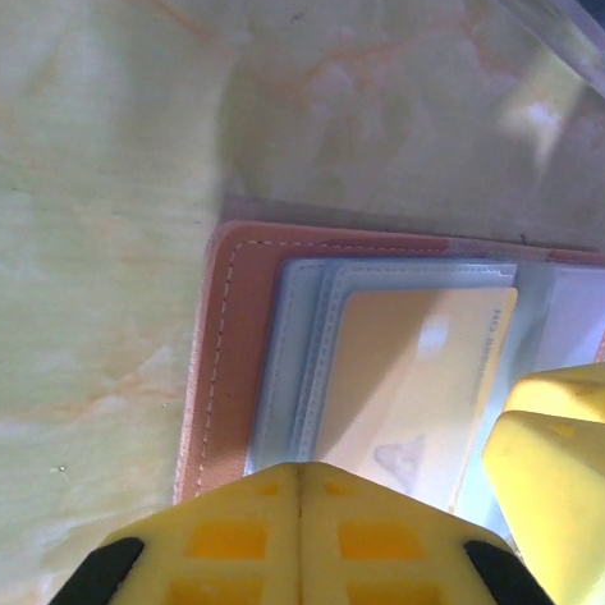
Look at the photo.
### Relative to my gripper, is the yellowish-tan card on the left or the right?
Right

### To aim straight at the yellowish-tan card, how far up or down in the gripper's own frame should the gripper travel?
Up: 0.4 in

### Along the tool's pointing axis, how far past the tip is the yellowish-tan card?
Approx. 0.8 in

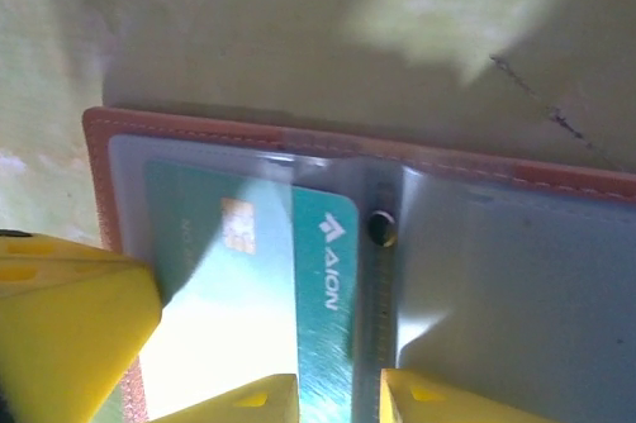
### Relative to my gripper, is the teal credit card @ (257,252) on the left or the right?
Left

### To aim straight at the teal credit card @ (257,252), how far up or down in the gripper's own frame should the gripper travel?
Up: 0.8 in

### Along the tool's pointing axis, how far past the tip is the teal credit card @ (257,252)?
Approx. 0.7 in

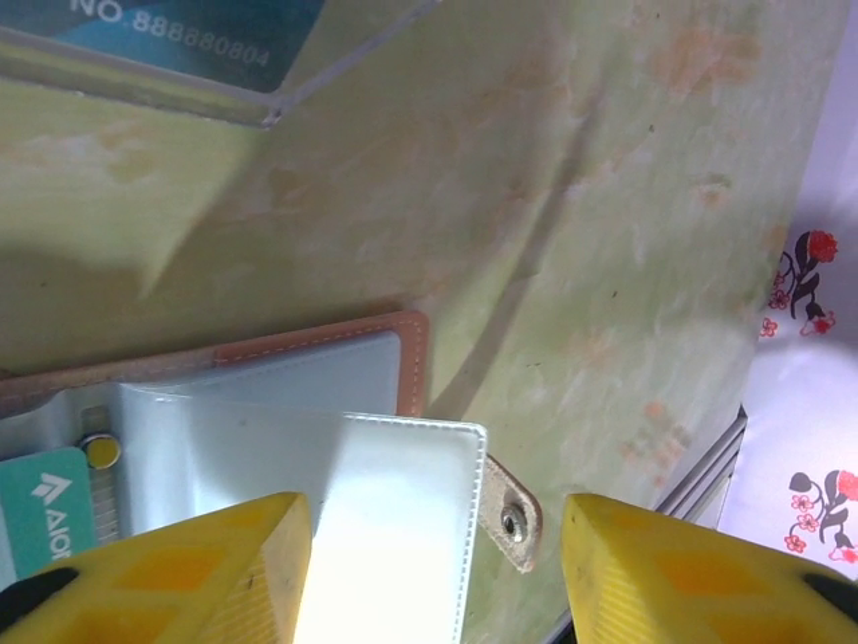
### Relative to my gripper, is the teal credit card @ (46,502) on the left or the right?
Left

